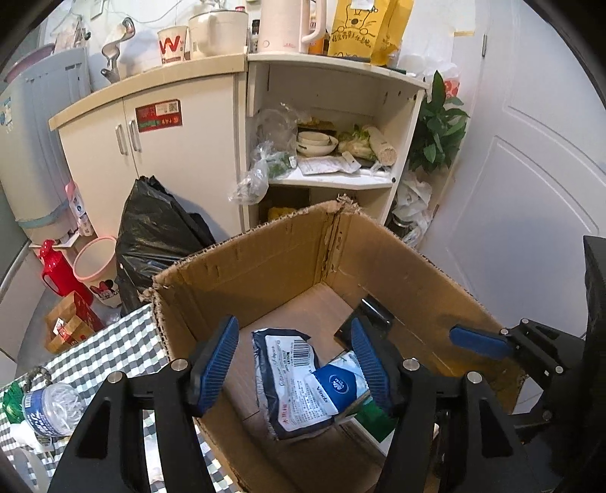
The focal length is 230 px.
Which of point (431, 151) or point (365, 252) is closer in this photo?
point (365, 252)

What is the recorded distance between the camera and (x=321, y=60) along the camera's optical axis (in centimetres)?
39.0

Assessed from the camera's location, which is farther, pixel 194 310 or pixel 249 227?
pixel 249 227

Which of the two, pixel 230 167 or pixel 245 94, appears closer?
pixel 245 94

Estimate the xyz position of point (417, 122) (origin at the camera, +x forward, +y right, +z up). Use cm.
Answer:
(60.0, 41.2, 46.0)

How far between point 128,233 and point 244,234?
597 mm

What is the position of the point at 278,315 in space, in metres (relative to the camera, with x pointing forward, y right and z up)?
(0.311, -0.021, -0.074)

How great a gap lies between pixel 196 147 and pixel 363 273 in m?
0.537

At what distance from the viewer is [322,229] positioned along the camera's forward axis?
0.270m

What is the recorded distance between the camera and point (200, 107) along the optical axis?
1.494ft

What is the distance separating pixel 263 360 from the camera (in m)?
0.208

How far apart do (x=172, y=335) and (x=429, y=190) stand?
102.8cm

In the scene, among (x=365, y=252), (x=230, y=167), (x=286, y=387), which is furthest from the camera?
(x=230, y=167)

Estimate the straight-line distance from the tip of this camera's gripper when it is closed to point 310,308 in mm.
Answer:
196

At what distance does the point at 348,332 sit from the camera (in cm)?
26.3

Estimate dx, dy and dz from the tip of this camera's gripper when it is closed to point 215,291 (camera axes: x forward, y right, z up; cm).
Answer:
(8.6, -7.6, 0.4)

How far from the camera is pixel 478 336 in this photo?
0.128 metres

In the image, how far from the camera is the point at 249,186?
23.32 inches

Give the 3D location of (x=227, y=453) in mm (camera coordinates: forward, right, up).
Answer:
(93, -37, -107)

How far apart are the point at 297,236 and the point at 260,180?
1.141 ft

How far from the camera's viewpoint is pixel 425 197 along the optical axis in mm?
836

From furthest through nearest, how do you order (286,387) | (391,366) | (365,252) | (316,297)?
(316,297) > (365,252) > (286,387) > (391,366)

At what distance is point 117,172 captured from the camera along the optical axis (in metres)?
0.551

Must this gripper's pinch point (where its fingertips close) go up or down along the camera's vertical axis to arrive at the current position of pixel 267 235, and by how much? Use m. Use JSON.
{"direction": "up", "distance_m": 0.058}

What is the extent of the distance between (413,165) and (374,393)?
0.884 metres

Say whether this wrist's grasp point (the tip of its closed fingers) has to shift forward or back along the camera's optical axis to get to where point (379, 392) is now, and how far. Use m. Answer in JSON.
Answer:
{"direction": "back", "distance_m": 0.058}

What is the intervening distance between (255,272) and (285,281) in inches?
2.35
